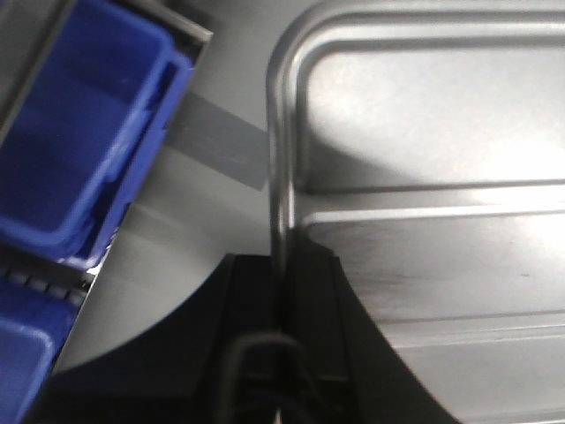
**Need the farther of the silver tray at (424,132) and the point at (297,254) from the camera.**
the silver tray at (424,132)

**Tell which is farther away: the point at (343,293) or the point at (523,284).**
the point at (523,284)

**What depth would a depth sensor at the camera report for the point at (478,320) (millimeters)?**
154 millimeters

**Estimate depth: the point at (322,324). Answer in millimeters.**
79 millimeters

